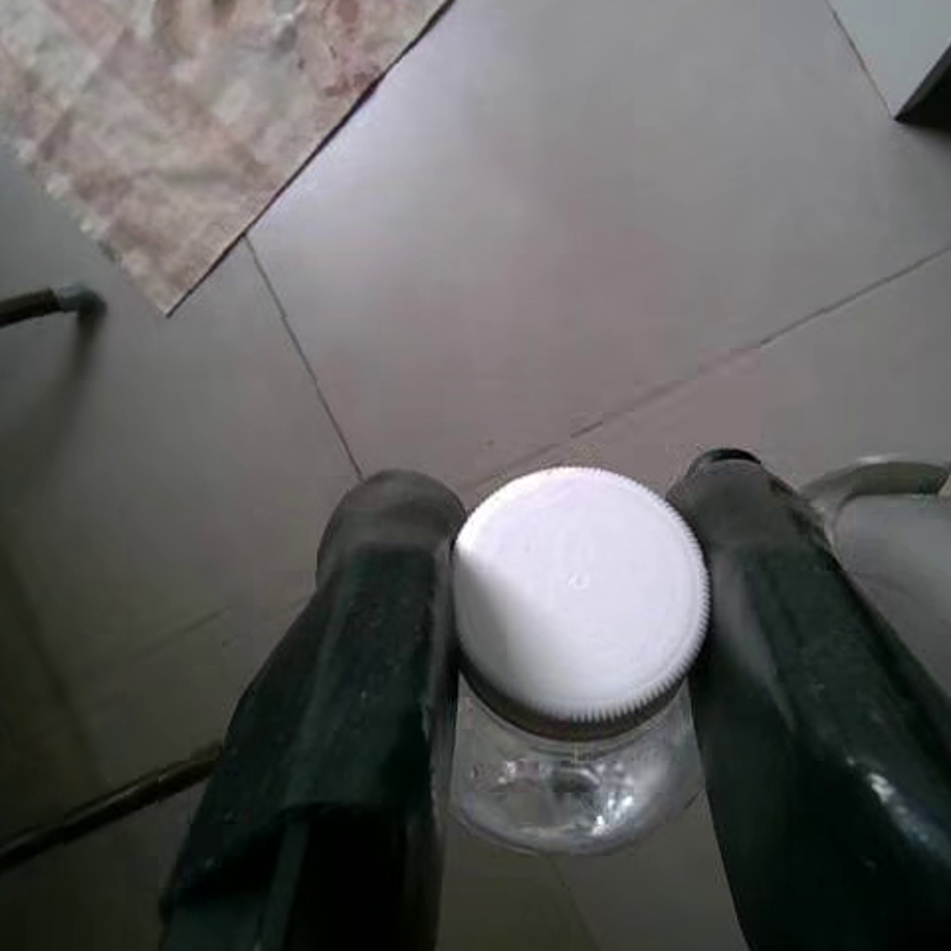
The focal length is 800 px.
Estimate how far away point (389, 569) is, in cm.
7.0
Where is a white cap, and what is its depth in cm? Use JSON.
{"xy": [581, 593], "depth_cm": 7.8}
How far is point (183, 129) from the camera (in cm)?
68.6
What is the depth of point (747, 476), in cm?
9.0
